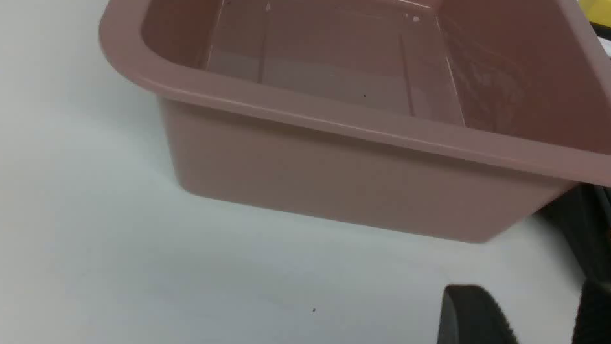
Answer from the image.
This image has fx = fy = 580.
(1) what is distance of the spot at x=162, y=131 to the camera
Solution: 30.0 centimeters
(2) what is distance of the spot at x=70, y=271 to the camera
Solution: 23.2 centimeters
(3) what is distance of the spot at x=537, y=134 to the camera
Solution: 29.7 centimeters
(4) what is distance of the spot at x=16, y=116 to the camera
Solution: 28.3 centimeters
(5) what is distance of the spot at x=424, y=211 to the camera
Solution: 27.1 centimeters
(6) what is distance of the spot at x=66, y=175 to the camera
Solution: 26.6 centimeters
